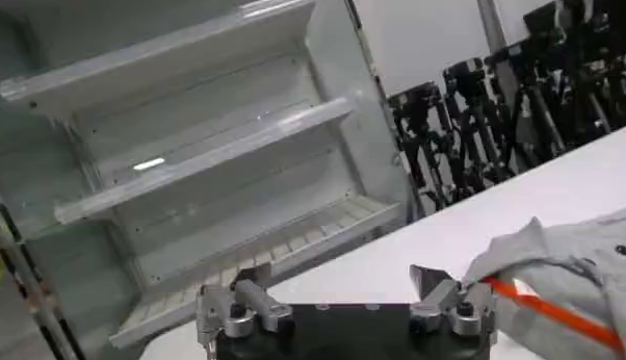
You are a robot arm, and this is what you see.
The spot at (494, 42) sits 1.81 m from the camera.
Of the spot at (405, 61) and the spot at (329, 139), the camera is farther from the spot at (405, 61).
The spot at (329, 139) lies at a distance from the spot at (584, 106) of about 1.07 m.
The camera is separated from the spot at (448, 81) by 1.24 m.
